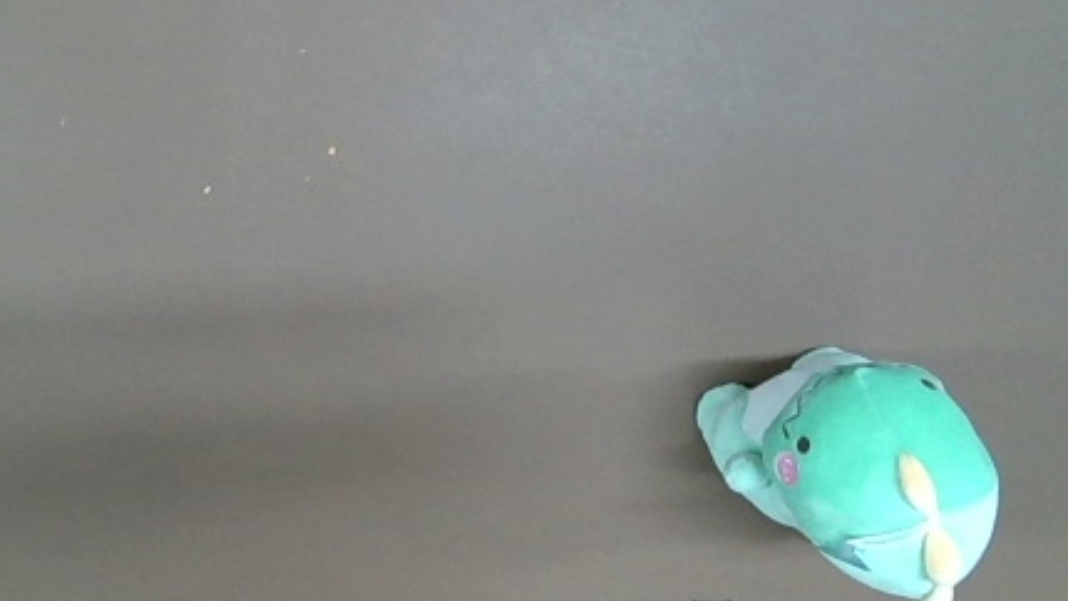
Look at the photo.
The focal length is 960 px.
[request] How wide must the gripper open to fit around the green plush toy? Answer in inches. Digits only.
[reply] 3.8
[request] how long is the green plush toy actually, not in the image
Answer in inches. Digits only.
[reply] 5.6
